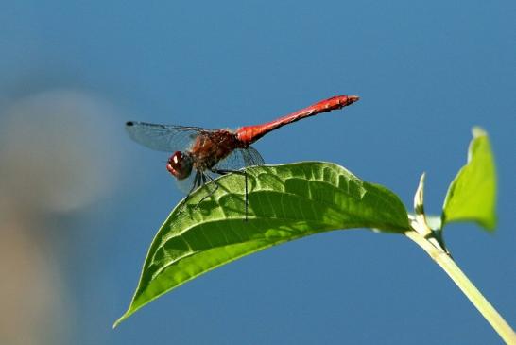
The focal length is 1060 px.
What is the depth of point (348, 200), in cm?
15.7
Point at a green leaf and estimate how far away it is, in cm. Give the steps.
Position in the image: (265, 224)
Edges: (146, 261), (392, 193)
Apparent size = √((392 - 146)² + (261 - 193)²) = 255 px
Physical size ≈ 3.9 cm
Distance = focal length · physical size / apparent size = 1060 · 3.9 / 255 = 16.2 cm
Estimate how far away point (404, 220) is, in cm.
15.6
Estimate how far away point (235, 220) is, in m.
0.16
